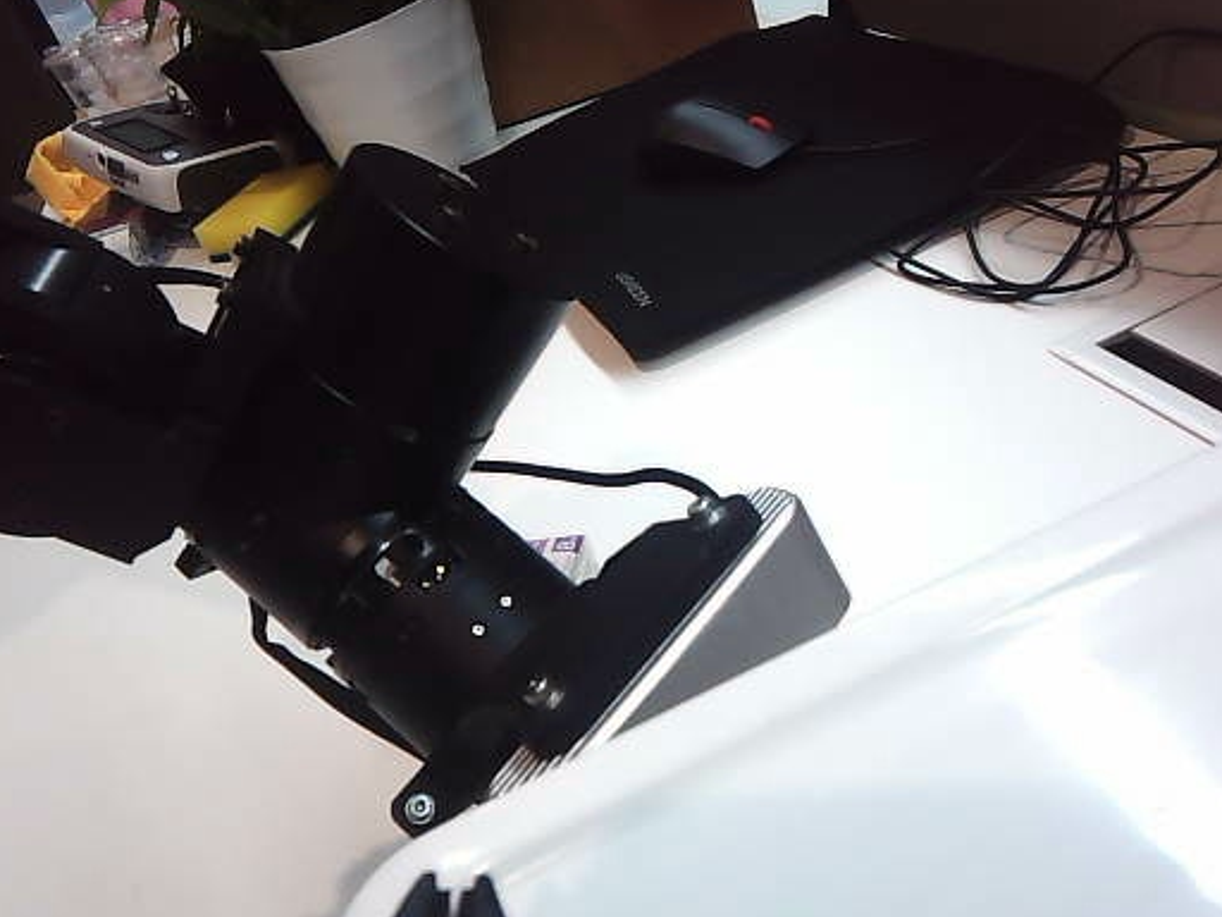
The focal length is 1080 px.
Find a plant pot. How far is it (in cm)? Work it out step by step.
Pixel: (395, 82)
Endpoints: (314, 127), (481, 61)
Apparent span = √((481 - 314)² + (127 - 61)²) = 180 px
Physical span ≈ 13.6 cm
Distance = focal length × physical span / apparent span = 1080 × 13.6 / 180 = 81.6 cm
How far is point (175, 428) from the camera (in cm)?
24.5
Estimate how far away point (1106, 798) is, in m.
0.119
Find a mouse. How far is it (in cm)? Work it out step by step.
Pixel: (693, 130)
Endpoints: (654, 129), (801, 140)
Apparent span = √((801 - 654)² + (140 - 129)²) = 147 px
Physical span ≈ 9.3 cm
Distance = focal length × physical span / apparent span = 1080 × 9.3 / 147 = 68.3 cm
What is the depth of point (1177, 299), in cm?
45.3
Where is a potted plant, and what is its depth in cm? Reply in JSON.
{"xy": [359, 13], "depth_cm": 77.7}
